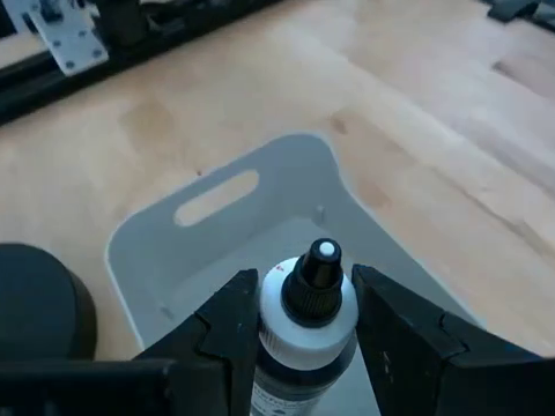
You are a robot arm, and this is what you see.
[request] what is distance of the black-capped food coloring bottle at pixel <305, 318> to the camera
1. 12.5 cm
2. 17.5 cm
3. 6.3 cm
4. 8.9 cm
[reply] 4.
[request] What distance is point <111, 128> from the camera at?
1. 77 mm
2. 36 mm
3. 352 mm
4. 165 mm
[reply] 3.
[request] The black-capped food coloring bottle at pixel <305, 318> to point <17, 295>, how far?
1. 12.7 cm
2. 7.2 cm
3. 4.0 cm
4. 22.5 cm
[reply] 4.
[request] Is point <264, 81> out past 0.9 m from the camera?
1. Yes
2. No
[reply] 2.
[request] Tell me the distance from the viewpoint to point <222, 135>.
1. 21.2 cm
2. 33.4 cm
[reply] 2.
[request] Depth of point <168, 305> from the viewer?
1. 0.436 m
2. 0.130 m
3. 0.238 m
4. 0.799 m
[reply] 3.
